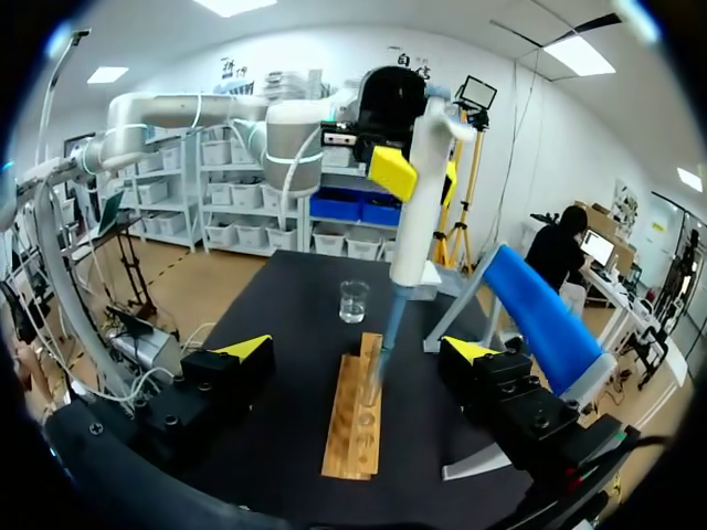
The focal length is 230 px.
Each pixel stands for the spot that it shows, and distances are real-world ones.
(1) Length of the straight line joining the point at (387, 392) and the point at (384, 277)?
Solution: About 0.408 m, straight-line.
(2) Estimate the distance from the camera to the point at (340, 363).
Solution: Roughly 0.424 m from the viewpoint.
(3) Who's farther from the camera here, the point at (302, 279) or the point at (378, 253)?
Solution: The more distant is the point at (378, 253).
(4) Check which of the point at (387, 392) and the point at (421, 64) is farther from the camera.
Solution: The point at (421, 64) is more distant.
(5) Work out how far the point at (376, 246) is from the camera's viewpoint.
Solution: Roughly 2.044 m.
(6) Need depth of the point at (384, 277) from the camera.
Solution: Maybe 0.733 m.
